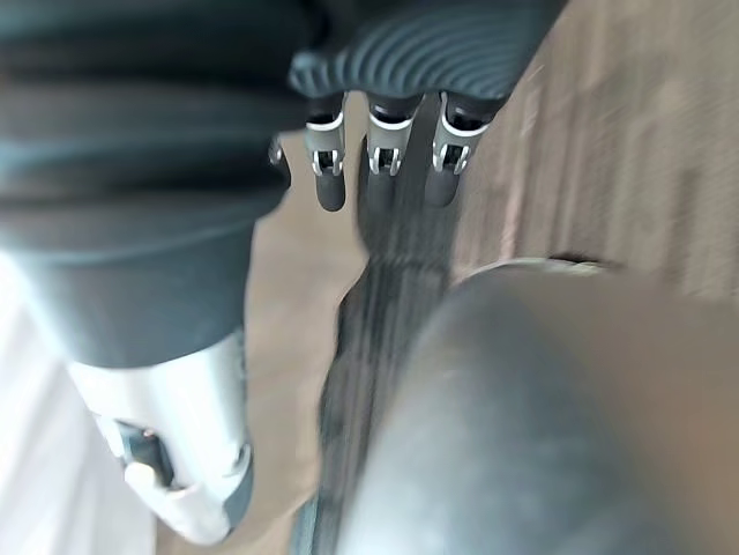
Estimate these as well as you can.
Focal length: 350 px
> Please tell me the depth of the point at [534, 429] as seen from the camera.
4.3 inches
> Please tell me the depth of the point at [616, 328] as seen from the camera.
5.4 inches
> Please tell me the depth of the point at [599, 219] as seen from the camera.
19.3 inches
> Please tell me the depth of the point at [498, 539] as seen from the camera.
3.8 inches
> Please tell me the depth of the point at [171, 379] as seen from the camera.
3.1 inches
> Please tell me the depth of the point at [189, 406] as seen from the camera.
3.3 inches
